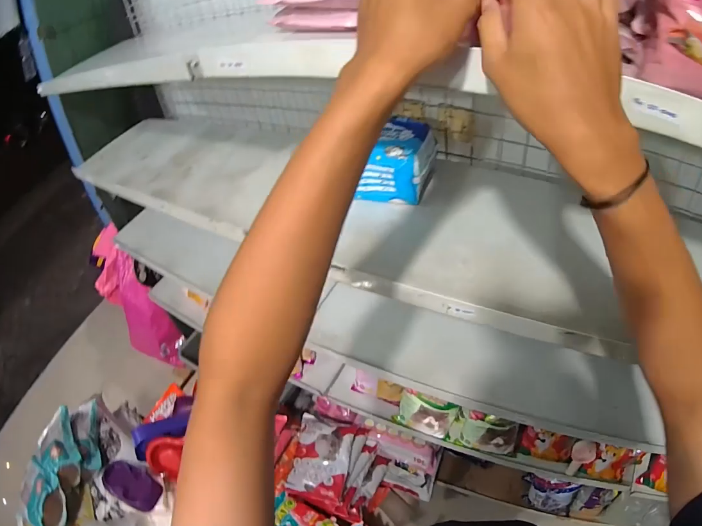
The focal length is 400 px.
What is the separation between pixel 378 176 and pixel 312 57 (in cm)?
29.2

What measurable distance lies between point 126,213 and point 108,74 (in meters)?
0.92

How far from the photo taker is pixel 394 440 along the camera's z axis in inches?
49.02

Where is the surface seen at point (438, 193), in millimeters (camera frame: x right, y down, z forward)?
(148, -118, 647)

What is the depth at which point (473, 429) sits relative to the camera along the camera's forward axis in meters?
0.84

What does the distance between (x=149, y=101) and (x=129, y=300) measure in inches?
42.47

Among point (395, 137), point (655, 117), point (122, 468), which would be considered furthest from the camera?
point (122, 468)

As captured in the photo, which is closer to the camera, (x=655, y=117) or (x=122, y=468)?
(x=655, y=117)

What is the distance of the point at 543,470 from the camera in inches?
32.38

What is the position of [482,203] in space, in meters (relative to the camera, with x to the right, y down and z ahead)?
(0.212, -0.097, 0.607)

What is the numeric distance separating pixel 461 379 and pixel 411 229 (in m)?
0.34

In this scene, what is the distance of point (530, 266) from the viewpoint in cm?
49.2

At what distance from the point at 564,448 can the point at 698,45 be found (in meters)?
0.89

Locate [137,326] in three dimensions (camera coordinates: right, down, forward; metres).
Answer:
(-1.153, 0.345, 1.867)

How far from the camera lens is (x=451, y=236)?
22.08 inches

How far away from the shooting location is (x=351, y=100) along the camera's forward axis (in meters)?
0.23

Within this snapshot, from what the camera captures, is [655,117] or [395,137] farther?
[395,137]

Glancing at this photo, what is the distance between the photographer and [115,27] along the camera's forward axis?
938mm

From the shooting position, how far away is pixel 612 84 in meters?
0.17

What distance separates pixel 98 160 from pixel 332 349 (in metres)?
0.84

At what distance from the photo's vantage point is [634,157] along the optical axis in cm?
18.0

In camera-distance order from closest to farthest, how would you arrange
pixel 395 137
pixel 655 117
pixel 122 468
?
pixel 655 117 → pixel 395 137 → pixel 122 468
